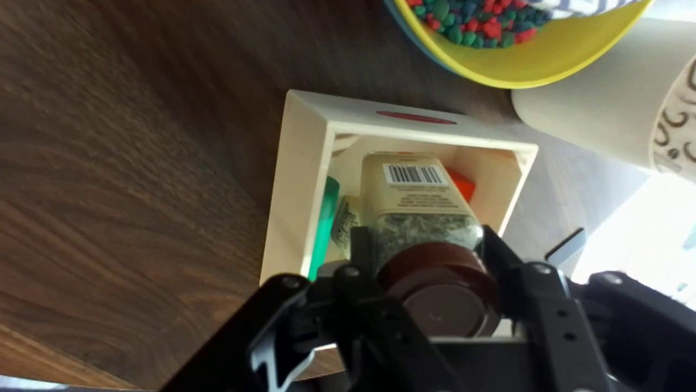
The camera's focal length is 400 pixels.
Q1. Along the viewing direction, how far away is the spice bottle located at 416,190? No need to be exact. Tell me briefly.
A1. The spice bottle located at 416,190 sits about 17 cm away.

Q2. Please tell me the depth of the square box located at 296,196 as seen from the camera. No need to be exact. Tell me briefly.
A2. Around 20 cm.

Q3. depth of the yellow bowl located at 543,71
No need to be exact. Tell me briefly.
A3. Close to 19 cm.

